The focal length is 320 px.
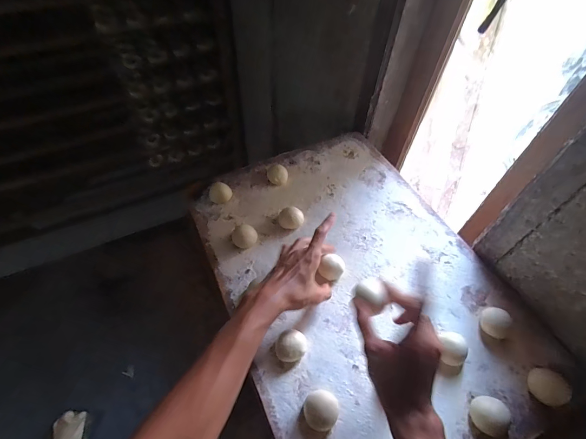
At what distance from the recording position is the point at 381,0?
577 mm

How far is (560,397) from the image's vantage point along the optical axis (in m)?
0.403

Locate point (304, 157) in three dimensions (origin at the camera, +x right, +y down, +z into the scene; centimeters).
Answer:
(2.5, -13.8, 70.1)

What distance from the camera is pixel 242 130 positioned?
1.742m

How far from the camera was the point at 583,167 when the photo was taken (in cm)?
37.9

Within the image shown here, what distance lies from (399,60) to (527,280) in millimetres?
458

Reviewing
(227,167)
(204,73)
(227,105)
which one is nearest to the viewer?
(204,73)

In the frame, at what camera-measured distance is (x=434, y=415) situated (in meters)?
0.321

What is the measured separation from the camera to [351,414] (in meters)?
0.412

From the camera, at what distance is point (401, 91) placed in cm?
68.6

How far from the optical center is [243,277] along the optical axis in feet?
1.723

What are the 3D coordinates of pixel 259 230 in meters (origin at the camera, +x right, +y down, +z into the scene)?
(-0.062, 0.020, 0.585)

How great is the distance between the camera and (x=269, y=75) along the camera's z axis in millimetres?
1191

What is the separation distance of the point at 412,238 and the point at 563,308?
0.229m

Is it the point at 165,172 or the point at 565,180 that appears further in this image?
the point at 165,172

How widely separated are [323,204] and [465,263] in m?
0.268

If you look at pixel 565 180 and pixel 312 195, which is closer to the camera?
pixel 565 180

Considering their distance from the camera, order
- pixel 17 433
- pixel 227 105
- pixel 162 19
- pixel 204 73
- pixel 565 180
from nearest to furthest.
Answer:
pixel 565 180 → pixel 17 433 → pixel 162 19 → pixel 204 73 → pixel 227 105

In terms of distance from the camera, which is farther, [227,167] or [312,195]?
[227,167]

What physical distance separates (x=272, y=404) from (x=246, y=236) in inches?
10.22

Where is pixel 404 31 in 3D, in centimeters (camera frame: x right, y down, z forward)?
(20.5, -34.6, 58.1)

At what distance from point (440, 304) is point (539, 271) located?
14.8 centimetres

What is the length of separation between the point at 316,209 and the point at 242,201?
0.491ft
